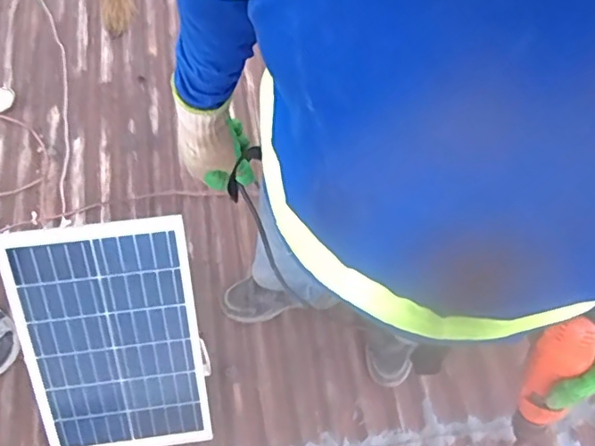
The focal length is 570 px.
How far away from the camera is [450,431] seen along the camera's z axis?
1.341 m

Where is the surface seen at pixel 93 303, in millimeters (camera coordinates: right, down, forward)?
(-414, 164, 1129)

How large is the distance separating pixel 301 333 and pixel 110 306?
508 mm

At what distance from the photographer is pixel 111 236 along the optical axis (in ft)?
3.593

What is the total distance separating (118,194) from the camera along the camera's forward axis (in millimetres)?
1654

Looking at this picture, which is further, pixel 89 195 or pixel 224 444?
pixel 89 195

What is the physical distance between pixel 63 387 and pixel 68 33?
1.330 m

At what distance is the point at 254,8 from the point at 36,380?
1126 mm

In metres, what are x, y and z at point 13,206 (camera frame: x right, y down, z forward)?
(-0.824, -0.046, 1.631)

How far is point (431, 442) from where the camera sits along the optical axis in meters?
1.324

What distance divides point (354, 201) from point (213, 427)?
115.5 centimetres

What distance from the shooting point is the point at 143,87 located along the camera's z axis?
1.868m

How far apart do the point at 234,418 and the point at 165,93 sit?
1.075 meters

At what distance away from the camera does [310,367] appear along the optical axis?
1406 millimetres

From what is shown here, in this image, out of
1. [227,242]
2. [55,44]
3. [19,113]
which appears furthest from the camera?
[55,44]

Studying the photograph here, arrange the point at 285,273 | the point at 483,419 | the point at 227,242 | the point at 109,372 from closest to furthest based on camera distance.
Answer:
the point at 285,273, the point at 109,372, the point at 483,419, the point at 227,242

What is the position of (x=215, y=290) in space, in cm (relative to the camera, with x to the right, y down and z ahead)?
(-22.3, 18.4, 152.7)

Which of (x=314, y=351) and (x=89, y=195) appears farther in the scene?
(x=89, y=195)

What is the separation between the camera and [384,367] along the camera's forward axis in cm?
135.8

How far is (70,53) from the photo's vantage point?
1952 mm

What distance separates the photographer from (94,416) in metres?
1.225

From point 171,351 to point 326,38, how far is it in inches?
41.15

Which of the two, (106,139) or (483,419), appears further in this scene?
(106,139)
